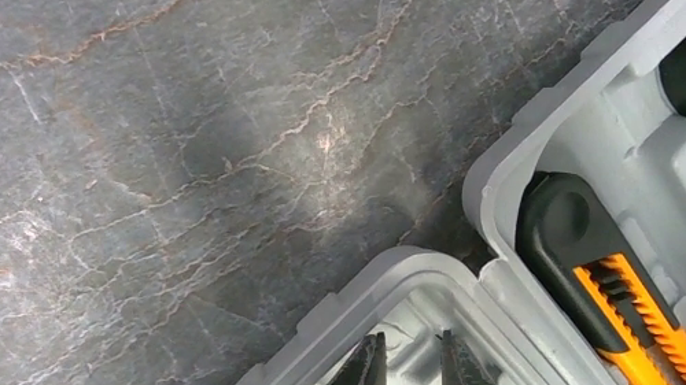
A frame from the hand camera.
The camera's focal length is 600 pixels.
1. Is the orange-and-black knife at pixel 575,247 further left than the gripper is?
no
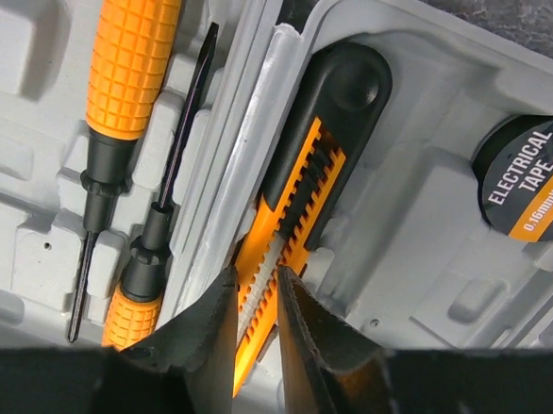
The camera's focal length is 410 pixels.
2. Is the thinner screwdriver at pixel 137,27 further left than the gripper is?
yes
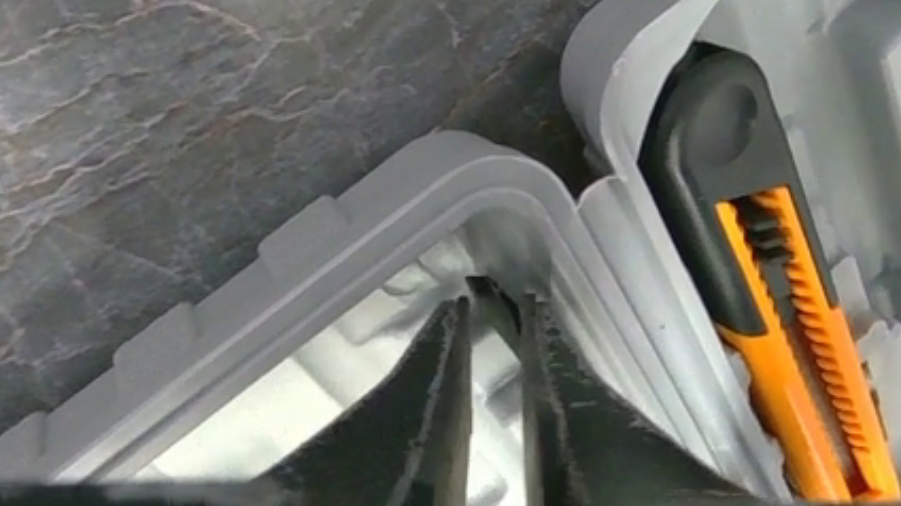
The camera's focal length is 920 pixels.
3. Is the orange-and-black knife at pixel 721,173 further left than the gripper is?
no
